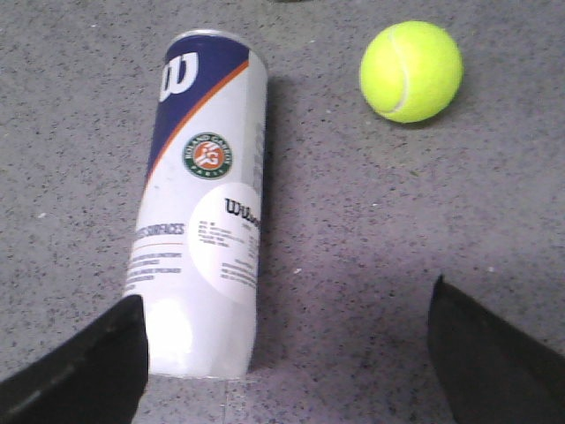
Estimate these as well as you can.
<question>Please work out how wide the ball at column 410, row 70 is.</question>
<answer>About 63 mm.</answer>
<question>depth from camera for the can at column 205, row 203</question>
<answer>About 224 mm.</answer>
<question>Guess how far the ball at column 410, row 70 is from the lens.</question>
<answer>About 260 mm.</answer>
